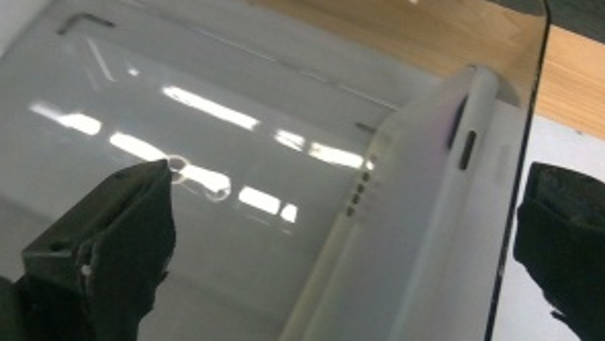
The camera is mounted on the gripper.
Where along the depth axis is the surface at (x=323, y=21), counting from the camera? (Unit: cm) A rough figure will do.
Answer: 27
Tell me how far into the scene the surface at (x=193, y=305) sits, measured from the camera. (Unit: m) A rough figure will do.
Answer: 0.19
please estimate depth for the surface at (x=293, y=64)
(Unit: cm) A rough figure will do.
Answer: 24
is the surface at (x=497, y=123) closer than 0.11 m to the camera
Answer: No.
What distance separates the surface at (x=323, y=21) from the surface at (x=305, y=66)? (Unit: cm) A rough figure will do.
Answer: 4
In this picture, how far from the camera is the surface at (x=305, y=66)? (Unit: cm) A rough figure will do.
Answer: 24
